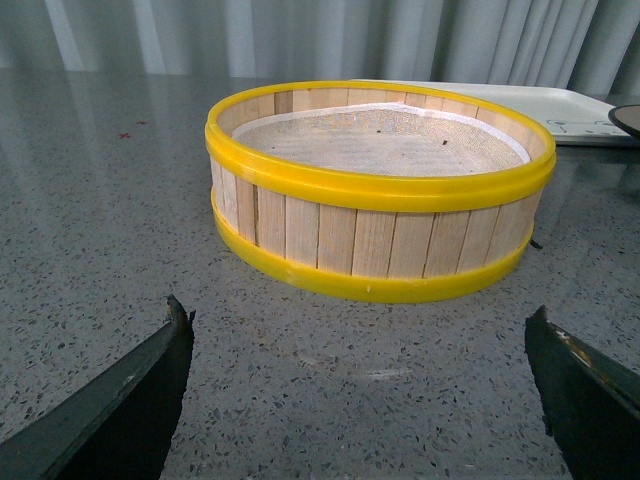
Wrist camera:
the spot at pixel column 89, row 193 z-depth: 11.4in.
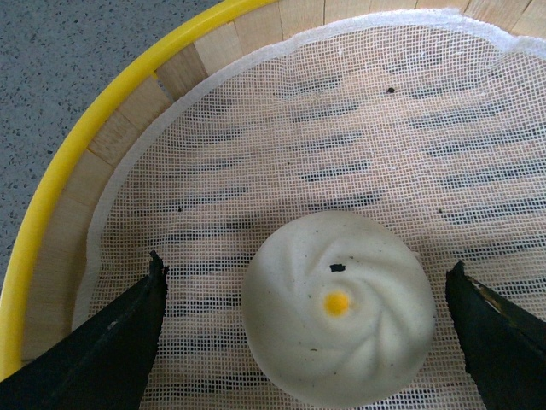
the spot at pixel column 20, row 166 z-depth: 7.3in.
